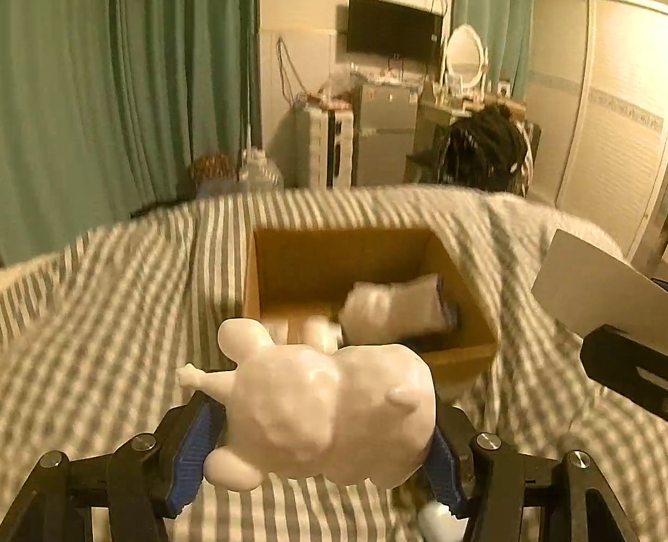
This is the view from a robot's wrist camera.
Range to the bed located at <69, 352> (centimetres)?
Close to 22 centimetres.
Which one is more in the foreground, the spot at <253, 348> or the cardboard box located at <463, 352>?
It looks like the spot at <253, 348> is nearer.
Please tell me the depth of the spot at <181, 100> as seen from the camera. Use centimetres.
That's 187 centimetres.
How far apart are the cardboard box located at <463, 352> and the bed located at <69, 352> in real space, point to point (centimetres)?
~34 centimetres
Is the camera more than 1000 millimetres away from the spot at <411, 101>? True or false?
True
